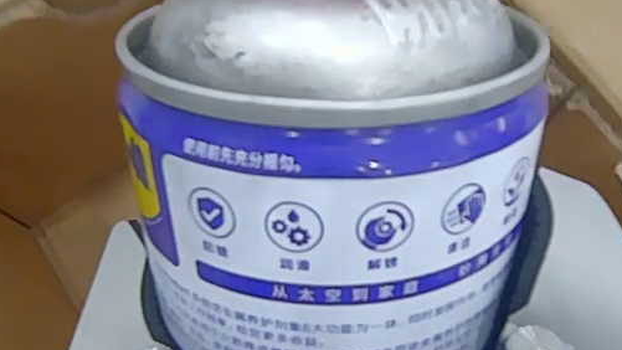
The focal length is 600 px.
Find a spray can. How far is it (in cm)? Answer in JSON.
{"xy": [335, 109], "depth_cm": 6.8}
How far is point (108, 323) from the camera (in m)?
0.099
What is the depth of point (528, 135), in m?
0.080
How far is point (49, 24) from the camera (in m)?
0.240
